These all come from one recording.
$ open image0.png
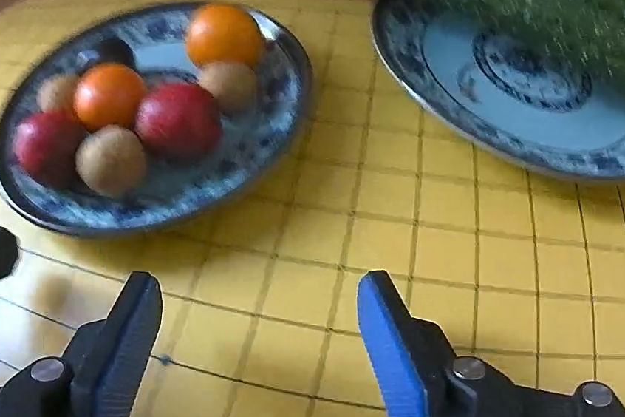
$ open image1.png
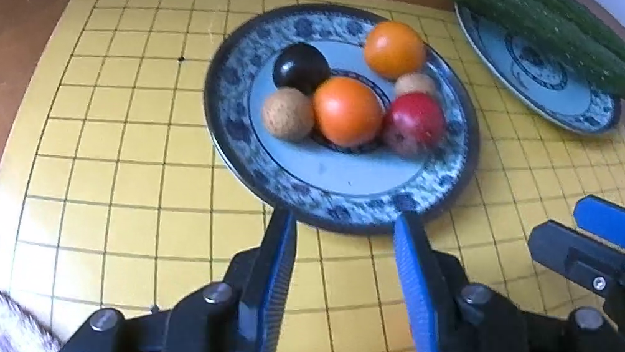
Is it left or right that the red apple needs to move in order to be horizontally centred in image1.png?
Left.
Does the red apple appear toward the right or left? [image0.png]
Left.
